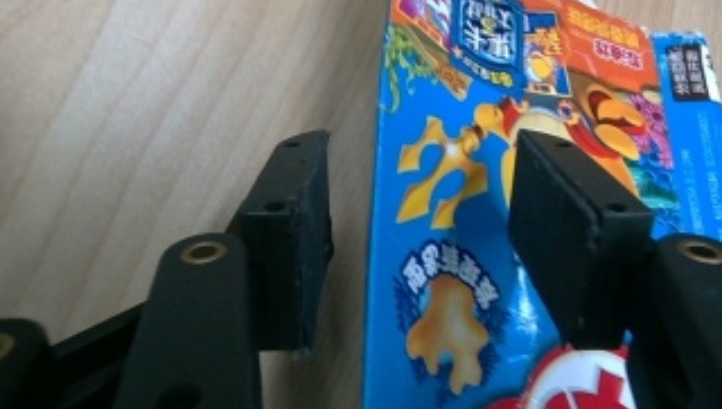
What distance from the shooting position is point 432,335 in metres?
0.097

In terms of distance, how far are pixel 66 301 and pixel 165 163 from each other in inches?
1.45

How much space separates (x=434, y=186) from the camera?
0.340 feet

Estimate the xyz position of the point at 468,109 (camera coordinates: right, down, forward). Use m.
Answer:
(0.025, -0.022, 0.113)

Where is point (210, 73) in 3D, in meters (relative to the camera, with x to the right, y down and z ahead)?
(-0.040, -0.035, 0.133)

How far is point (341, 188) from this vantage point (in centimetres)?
12.9

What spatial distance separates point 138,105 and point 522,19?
0.340ft

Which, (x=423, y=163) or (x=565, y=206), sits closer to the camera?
(x=565, y=206)

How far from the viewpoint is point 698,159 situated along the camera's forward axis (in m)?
0.131

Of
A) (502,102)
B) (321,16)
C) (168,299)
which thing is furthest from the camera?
(321,16)

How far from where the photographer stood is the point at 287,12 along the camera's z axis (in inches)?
5.70

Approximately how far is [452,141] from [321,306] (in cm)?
4.9

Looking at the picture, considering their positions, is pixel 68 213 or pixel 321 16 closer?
pixel 68 213

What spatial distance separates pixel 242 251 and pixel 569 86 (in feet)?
0.328

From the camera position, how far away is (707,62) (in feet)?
0.473

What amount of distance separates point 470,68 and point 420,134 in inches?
1.01

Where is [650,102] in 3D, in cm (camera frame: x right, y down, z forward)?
(8.4, -3.0, 13.6)

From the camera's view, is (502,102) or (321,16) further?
(321,16)

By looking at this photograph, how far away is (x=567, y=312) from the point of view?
80 mm

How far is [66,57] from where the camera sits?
0.414 feet

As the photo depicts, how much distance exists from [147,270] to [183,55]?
5.8cm

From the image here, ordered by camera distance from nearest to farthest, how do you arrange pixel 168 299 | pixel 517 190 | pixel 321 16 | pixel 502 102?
pixel 168 299, pixel 517 190, pixel 502 102, pixel 321 16

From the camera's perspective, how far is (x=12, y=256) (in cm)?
10.9
